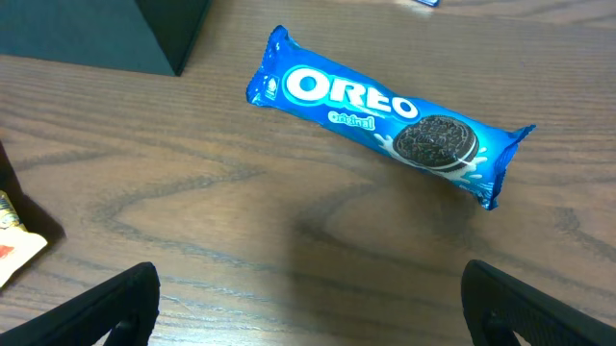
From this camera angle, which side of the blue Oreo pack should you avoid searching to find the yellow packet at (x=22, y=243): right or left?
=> right
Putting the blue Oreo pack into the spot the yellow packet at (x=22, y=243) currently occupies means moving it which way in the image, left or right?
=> left
